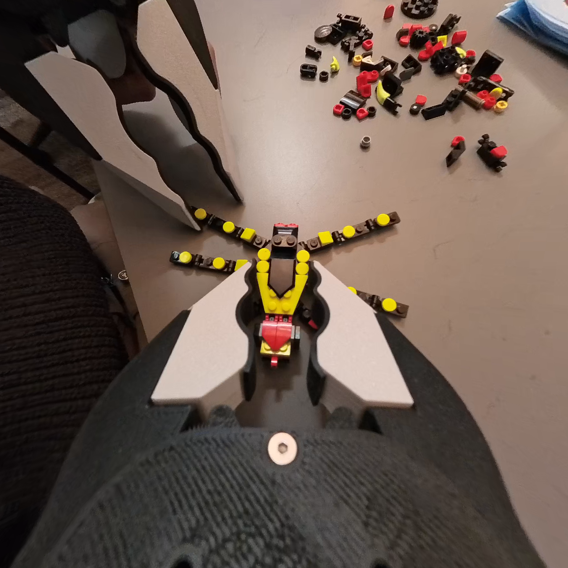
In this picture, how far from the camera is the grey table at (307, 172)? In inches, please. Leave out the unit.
7.3
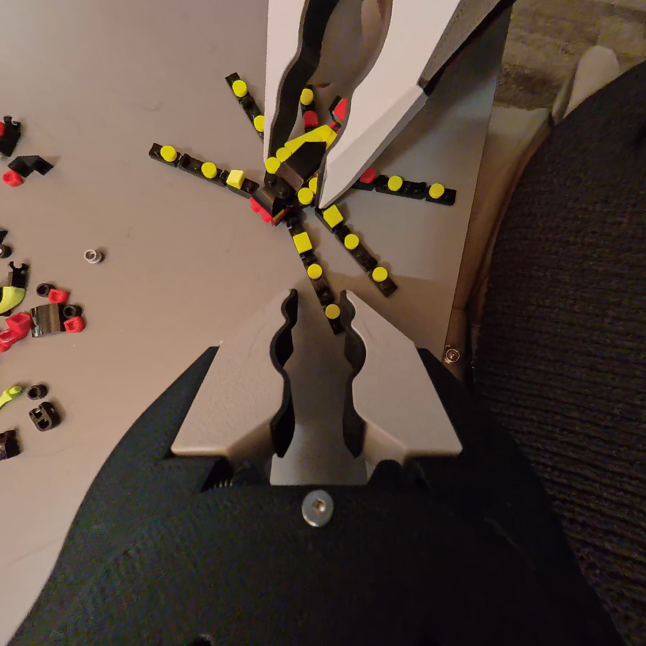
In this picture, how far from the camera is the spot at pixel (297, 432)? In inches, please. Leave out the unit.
5.8
